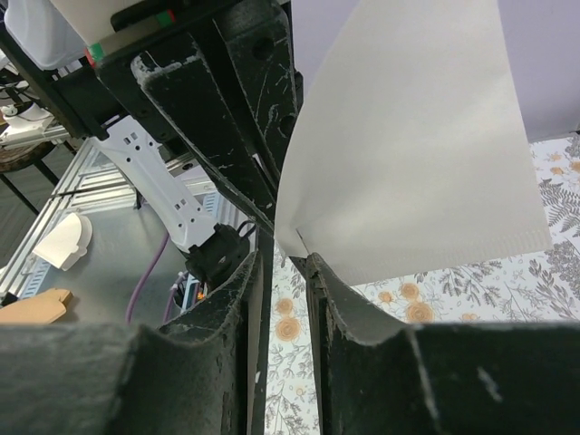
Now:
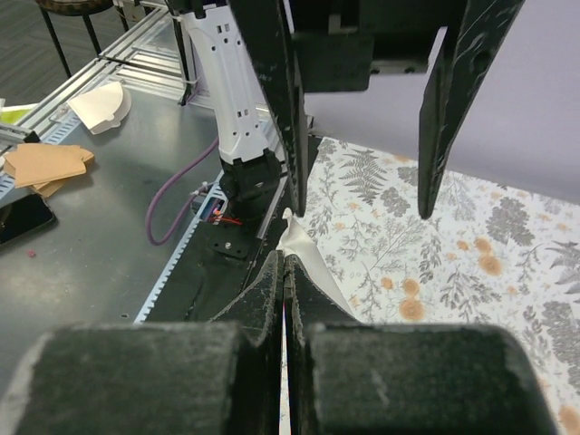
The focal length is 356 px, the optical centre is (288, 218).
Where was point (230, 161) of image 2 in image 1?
[187, 251]
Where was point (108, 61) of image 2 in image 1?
[61, 196]
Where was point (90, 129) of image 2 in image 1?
[60, 267]
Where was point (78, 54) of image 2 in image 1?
[44, 196]
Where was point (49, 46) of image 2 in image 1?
[19, 200]
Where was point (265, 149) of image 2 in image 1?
[216, 226]
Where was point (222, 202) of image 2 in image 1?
[203, 284]
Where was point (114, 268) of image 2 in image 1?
hidden
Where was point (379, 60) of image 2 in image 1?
moved
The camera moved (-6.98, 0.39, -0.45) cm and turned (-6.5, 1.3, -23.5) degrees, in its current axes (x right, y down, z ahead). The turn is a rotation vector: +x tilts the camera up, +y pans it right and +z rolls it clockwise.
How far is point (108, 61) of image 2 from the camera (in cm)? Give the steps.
Match in image 1: (61, 196)
Lens distortion: small
Without the rotation = (61, 196) rotated by (6.5, -1.3, 23.5) degrees = (80, 61)
Parallax in x = 80 - 108 = -28 px
Pixels from centre = 80 - 288 = -208 px
Depth = (focal length × move right - pixels from centre × move ahead) / parallax = (356 × (-6.98) - (-208) × (-0.45)) / (-28) = (-2484.88 - 93.6) / (-28) = -2578.48 / (-28) = 92.1 cm
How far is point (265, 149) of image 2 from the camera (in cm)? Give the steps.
Match in image 1: (216, 226)
Lens distortion: small
Without the rotation = (216, 226) rotated by (6.5, -1.3, 23.5) degrees = (218, 155)
Parallax in x = 218 - 265 = -47 px
Pixels from centre = 218 - 288 = -70 px
Depth = (focal length × move right - pixels from centre × move ahead) / parallax = (356 × (-6.98) - (-70) × (-0.45)) / (-47) = (-2484.88 - 31.5) / (-47) = -2516.38 / (-47) = 53.5 cm
